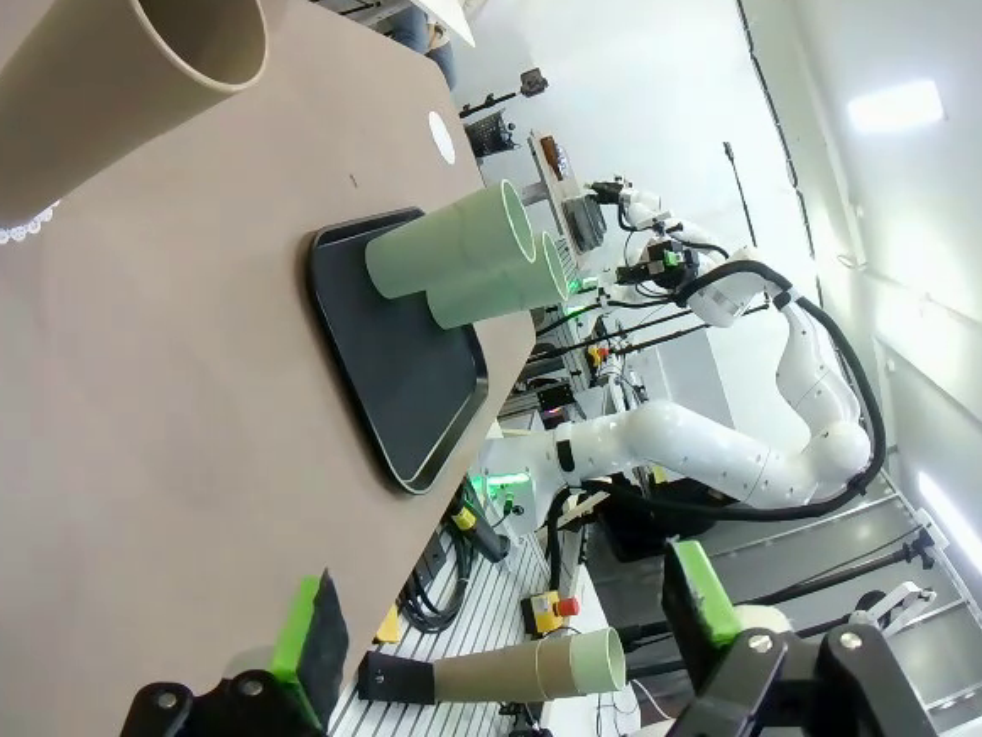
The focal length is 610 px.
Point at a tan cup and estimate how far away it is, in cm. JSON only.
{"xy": [105, 85], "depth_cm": 16.4}
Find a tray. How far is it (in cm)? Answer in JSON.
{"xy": [413, 374], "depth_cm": 64.1}
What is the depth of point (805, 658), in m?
0.08
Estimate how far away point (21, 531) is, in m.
0.19
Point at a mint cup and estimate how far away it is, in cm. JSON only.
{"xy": [480, 234], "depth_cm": 54.7}
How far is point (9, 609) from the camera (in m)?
0.17
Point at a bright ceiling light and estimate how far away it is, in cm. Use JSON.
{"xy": [901, 107], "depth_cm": 253.9}
